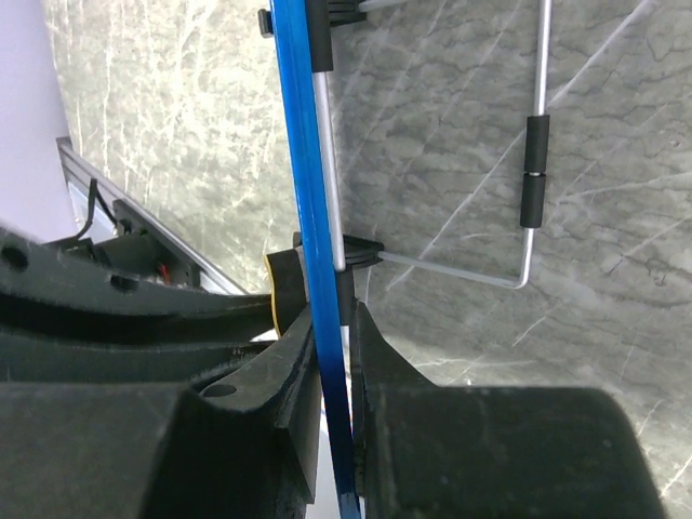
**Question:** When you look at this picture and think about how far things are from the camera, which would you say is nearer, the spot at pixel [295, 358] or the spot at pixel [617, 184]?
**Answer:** The spot at pixel [295, 358]

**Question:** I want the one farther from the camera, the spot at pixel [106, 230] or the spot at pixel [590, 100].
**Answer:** The spot at pixel [106, 230]

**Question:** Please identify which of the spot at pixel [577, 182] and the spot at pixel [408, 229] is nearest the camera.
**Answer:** The spot at pixel [577, 182]

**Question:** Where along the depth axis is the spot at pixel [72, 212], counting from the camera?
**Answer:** 75.2 cm

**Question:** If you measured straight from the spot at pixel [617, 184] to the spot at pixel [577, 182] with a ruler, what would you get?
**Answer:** 1.7 cm

